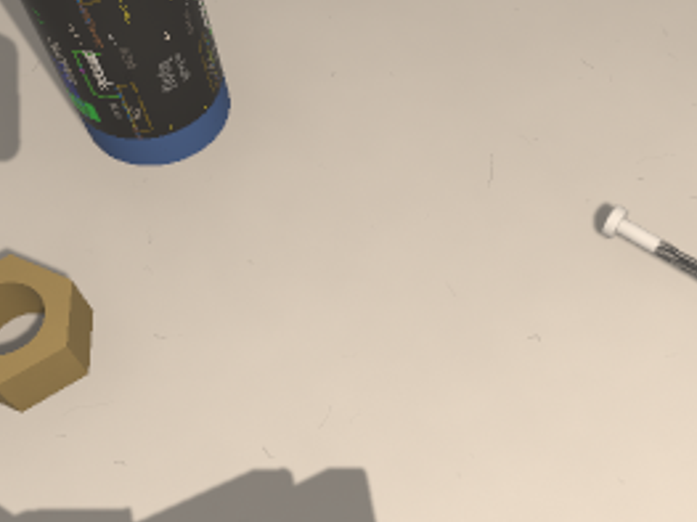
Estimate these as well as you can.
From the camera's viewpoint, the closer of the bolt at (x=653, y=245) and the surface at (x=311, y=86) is the bolt at (x=653, y=245).
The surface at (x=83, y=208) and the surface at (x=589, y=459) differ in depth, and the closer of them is the surface at (x=589, y=459).
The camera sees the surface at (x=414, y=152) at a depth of 333mm.
